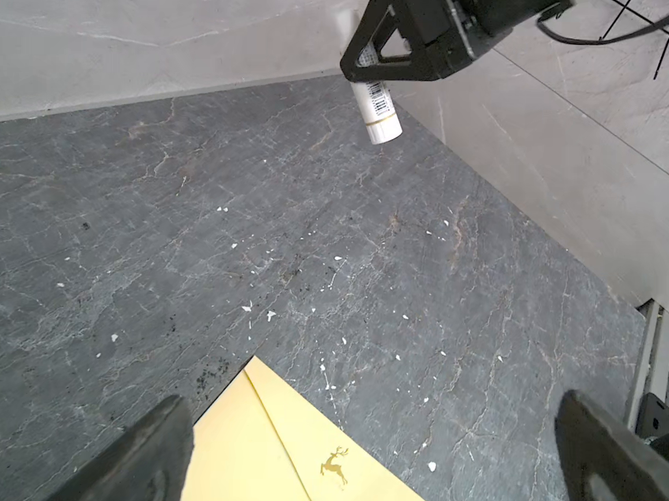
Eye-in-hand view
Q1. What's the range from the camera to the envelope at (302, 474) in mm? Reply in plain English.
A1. Looking through the camera, the envelope at (302, 474) is about 313 mm away.

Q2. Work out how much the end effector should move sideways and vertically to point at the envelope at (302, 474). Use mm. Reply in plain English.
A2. Lining the jaws up with the envelope at (302, 474) requires a translation of 57 mm left and 240 mm down.

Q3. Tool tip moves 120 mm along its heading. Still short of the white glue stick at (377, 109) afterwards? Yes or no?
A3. Yes.

